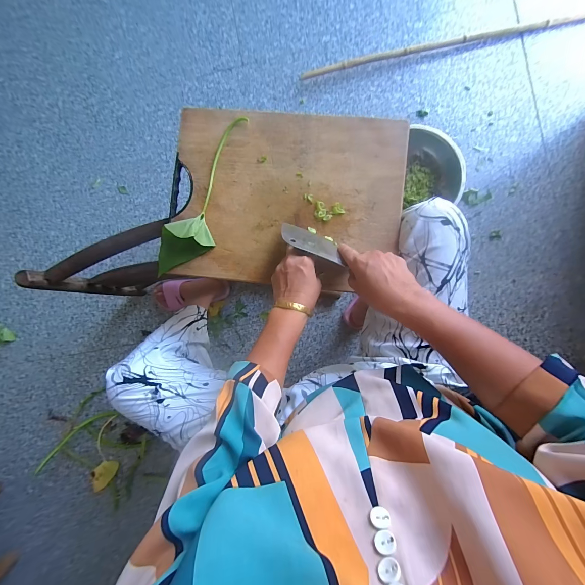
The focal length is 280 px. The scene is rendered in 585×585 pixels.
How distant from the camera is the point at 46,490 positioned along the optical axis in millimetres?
920

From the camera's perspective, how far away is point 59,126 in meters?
0.986

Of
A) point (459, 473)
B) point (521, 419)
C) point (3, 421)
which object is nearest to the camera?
point (459, 473)

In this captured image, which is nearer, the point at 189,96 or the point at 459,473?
the point at 459,473

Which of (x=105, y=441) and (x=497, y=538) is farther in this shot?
(x=105, y=441)

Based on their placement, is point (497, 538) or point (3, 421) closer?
point (497, 538)

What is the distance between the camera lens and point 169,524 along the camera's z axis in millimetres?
211

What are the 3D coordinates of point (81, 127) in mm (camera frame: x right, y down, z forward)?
(-718, -560, 967)

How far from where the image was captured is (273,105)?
0.893 metres

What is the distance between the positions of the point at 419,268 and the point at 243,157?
1.142 ft

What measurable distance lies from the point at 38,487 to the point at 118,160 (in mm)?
1092

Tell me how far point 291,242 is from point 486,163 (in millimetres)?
748

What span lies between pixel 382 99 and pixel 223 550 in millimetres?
1052

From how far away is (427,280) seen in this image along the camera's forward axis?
425 mm

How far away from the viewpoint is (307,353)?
86.0cm

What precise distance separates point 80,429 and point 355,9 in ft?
5.097

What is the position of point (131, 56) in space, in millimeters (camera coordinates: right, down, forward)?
(-536, -785, 948)

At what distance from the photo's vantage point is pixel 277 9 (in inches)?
35.29

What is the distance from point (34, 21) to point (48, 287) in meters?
1.126

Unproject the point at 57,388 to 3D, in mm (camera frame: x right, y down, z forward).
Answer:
(-764, 311, 925)

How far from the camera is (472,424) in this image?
241mm

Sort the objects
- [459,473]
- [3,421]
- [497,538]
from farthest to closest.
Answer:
[3,421]
[459,473]
[497,538]

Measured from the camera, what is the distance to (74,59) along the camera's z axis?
3.210 ft
